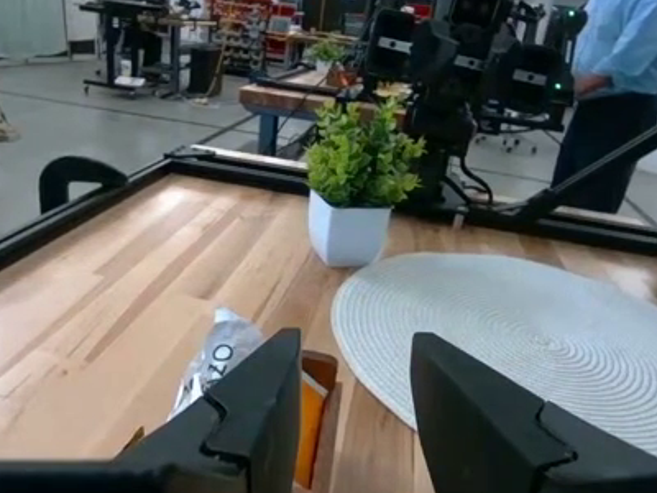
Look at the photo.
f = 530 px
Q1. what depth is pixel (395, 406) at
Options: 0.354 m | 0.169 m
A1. 0.354 m

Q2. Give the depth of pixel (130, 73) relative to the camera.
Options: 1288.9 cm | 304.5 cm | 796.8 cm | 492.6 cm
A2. 492.6 cm

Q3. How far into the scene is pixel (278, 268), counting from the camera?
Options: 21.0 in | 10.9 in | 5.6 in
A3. 21.0 in

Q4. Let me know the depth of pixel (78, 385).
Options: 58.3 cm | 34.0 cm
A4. 34.0 cm

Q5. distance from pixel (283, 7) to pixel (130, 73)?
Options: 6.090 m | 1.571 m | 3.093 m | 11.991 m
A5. 1.571 m

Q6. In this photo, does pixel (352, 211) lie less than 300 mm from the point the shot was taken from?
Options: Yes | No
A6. No

